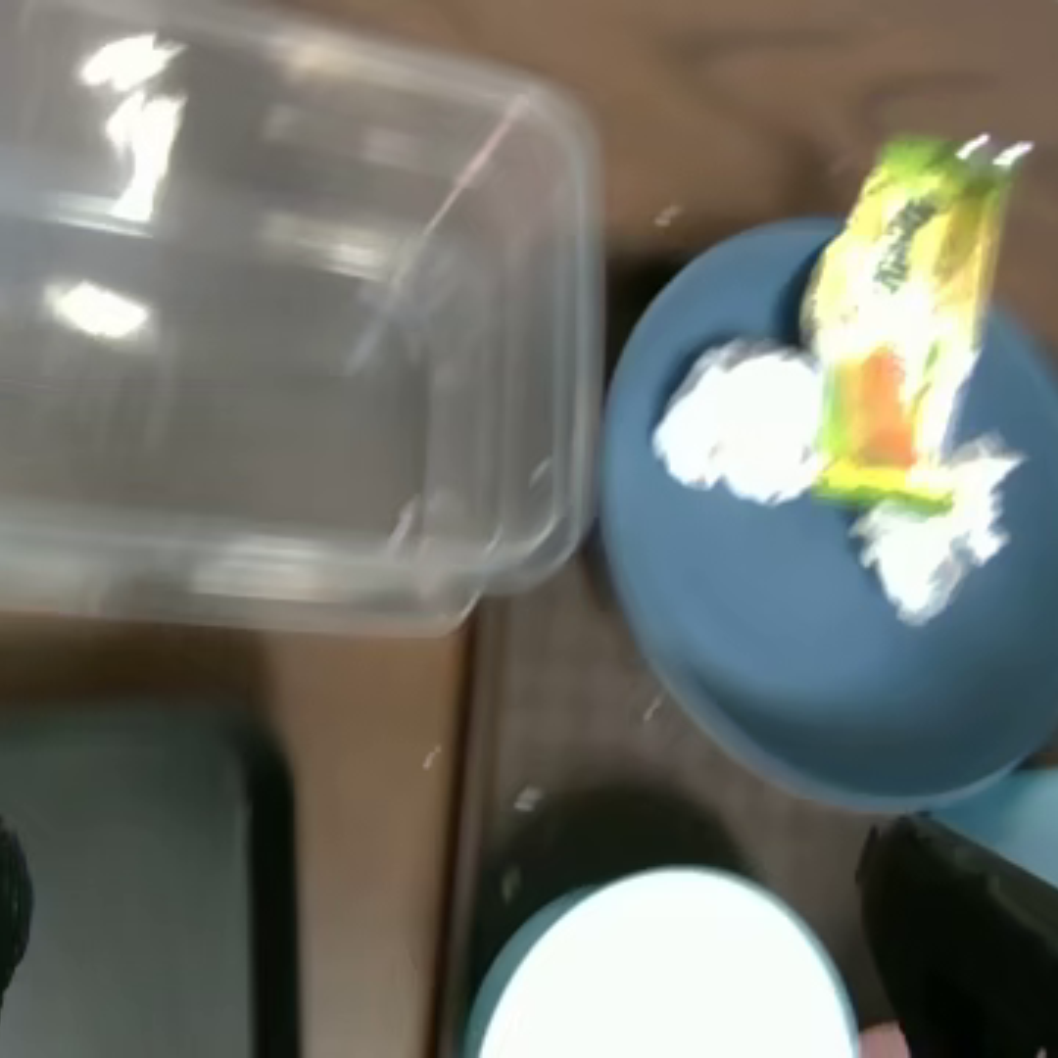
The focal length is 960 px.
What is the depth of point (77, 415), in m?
0.300
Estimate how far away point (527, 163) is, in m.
0.262
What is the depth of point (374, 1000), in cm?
29.4
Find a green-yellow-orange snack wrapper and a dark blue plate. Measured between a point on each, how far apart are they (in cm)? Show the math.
Green-yellow-orange snack wrapper: at (909, 265), depth ≈ 33.2 cm
Dark blue plate: at (877, 709), depth ≈ 34.7 cm
Gap across the image ≈ 15.8 cm
Depth gap = 34.7 − 33.2 = 1.5 cm
Total distance = √(gap across the image² + depth gap²) = √(15.8² + 1.5²) = 15.9 cm
